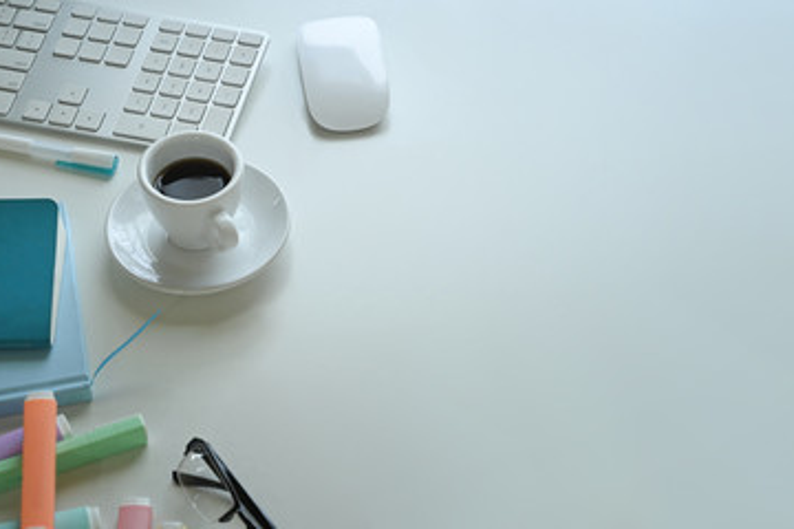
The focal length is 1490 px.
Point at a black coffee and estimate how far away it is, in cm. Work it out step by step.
Position in the image: (192, 179)
Endpoints: (153, 184), (232, 177)
Apparent span = √((232 - 153)² + (184 - 177)²) = 79 px
Actual span ≈ 5.1 cm
Depth = focal length · actual span / apparent span = 1490 · 5.1 / 79 = 96.2 cm
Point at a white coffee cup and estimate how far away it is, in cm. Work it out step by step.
Position in the image: (192, 188)
Endpoints: (175, 135), (212, 247)
Apparent span = √((212 - 175)² + (247 - 135)²) = 118 px
Actual span ≈ 7.5 cm
Depth = focal length · actual span / apparent span = 1490 · 7.5 / 118 = 94.7 cm
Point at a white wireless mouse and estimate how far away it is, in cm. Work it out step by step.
Position in the image: (342, 73)
Endpoints: (331, 18), (353, 128)
Apparent span = √((353 - 331)² + (128 - 18)²) = 112 px
Actual span ≈ 7.9 cm
Depth = focal length · actual span / apparent span = 1490 · 7.9 / 112 = 105.1 cm
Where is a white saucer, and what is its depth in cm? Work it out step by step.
Position in the image: (199, 263)
Endpoints: (113, 254), (287, 228)
Apparent span = √((287 - 113)² + (254 - 228)²) = 176 px
Actual span ≈ 11.4 cm
Depth = focal length · actual span / apparent span = 1490 · 11.4 / 176 = 96.5 cm
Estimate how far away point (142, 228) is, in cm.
97.2
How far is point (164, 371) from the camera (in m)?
0.917
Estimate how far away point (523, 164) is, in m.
1.040
